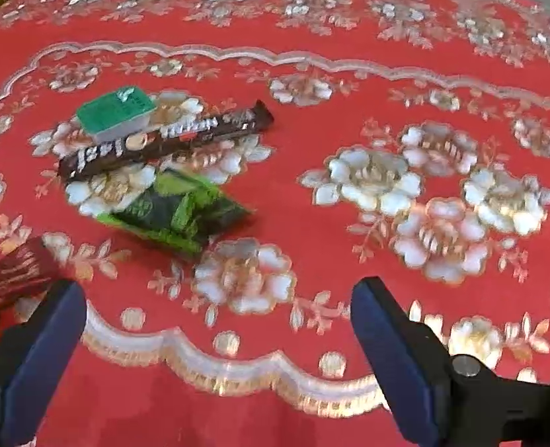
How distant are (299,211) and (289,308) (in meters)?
0.060

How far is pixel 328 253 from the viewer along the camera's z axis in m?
0.214

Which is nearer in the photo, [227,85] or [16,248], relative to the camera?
[16,248]

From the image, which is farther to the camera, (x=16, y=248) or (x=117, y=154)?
(x=117, y=154)

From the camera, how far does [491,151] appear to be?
26.3cm

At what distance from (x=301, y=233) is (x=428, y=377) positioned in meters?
0.147

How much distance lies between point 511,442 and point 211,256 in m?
0.184

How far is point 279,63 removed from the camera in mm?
326

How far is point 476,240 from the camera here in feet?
0.716

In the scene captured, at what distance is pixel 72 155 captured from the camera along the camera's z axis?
0.247 m

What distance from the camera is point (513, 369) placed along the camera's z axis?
0.560ft

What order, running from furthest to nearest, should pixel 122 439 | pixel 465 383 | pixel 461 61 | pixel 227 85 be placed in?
pixel 461 61, pixel 227 85, pixel 122 439, pixel 465 383

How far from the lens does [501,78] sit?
12.70 inches

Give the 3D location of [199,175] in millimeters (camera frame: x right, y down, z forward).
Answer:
(-47, -29, 246)

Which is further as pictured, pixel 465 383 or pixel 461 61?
pixel 461 61

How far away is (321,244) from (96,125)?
0.168 m

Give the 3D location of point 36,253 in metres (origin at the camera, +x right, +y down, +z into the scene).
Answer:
(-0.132, 0.020, 0.199)

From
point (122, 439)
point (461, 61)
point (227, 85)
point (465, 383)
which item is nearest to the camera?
point (465, 383)

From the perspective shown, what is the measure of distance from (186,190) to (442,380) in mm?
154

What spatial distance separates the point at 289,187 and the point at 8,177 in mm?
195

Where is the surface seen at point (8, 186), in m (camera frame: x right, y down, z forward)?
(-0.182, -0.021, 0.236)

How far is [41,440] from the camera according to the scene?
145mm

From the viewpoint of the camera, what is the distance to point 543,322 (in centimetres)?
18.4
